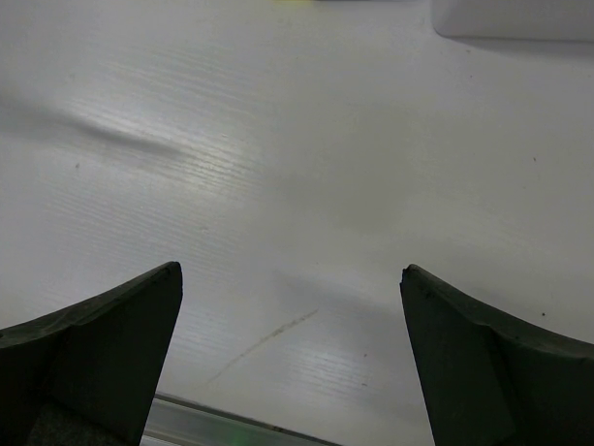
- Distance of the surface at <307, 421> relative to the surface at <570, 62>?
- 305 mm
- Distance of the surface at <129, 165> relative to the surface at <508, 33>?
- 268 mm
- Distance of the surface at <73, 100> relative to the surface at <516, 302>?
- 337 mm
